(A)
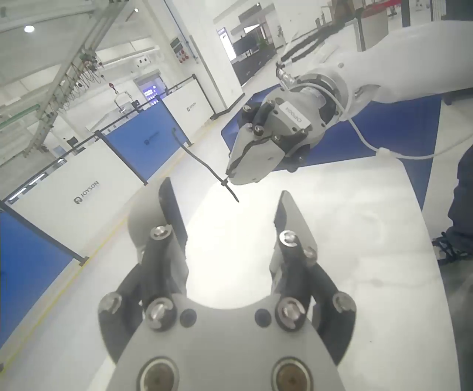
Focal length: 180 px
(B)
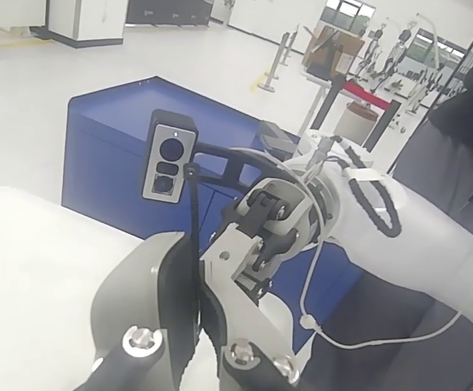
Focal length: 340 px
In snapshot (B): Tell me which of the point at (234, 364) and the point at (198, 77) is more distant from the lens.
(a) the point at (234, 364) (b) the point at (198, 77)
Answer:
b
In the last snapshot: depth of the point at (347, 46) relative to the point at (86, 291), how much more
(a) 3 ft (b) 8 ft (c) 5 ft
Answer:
b
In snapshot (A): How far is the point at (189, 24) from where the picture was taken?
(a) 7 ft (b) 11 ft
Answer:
b
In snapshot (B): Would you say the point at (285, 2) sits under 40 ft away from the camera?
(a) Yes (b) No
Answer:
a
